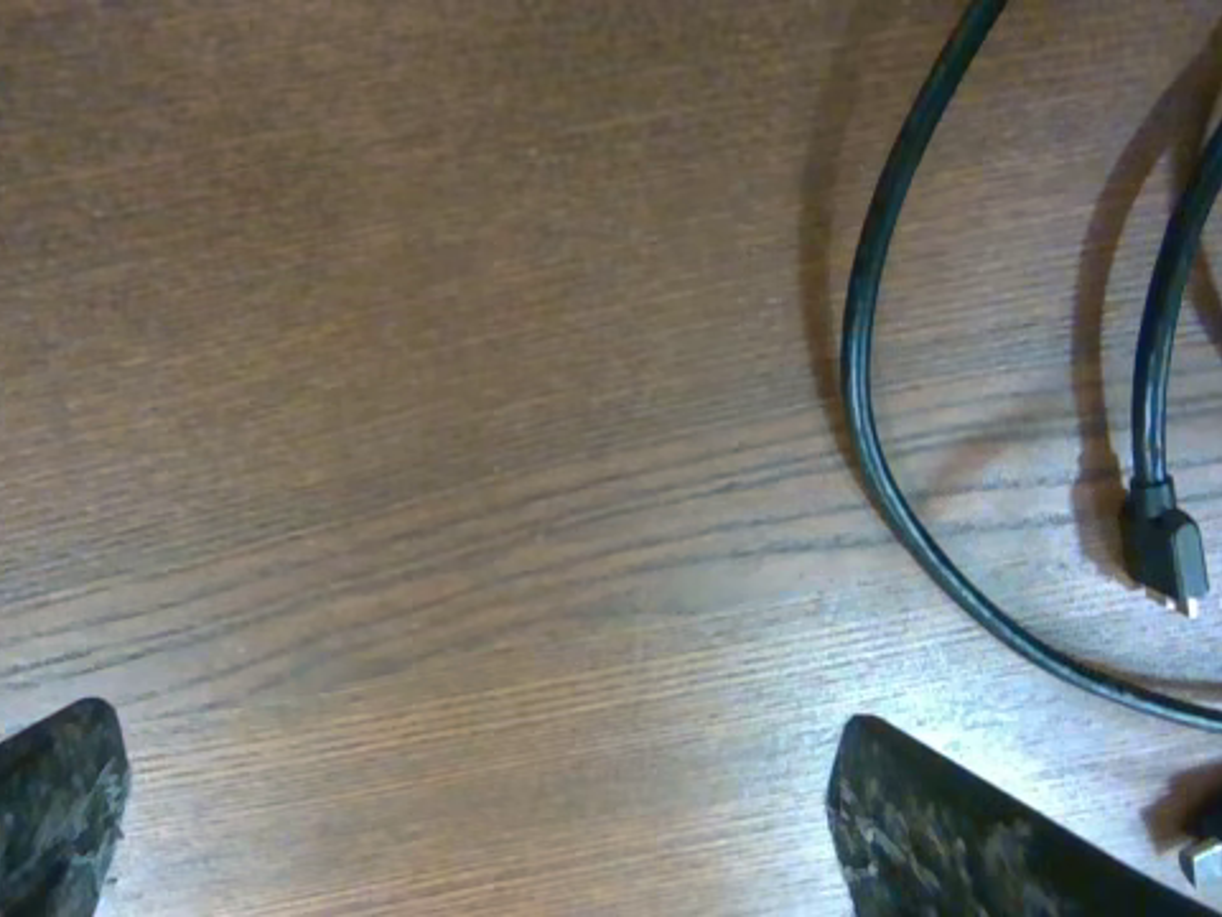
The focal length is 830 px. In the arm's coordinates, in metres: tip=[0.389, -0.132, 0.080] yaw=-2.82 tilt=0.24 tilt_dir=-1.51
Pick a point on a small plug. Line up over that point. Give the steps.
Small plug: at (1164, 551)
Where the gripper would land: (465, 524)
Error right in the picture: about 0.160 m
Error up in the picture: about -0.007 m
Picture right, in the arm's axes = (cos(yaw), sin(yaw)) = (cos(-2.82), sin(-2.82)) = (-0.949, -0.316)
Picture up, in the arm's axes = (-sin(yaw), cos(yaw)) = (0.316, -0.949)
Move = error right * picture right + error up * picture up = 0.160 * (-0.949, -0.316) + (-0.007) * (0.316, -0.949) = (-0.154, -0.044) m
Goal = tip + move = (0.389, -0.132) + (-0.154, -0.044) = (0.235, -0.176) m
Length of the move = sqrt((-0.154)^2 + (-0.044)^2) = 0.160 m
Lined up already (within 0.02 m)? 0.160 >= 0.02, so no
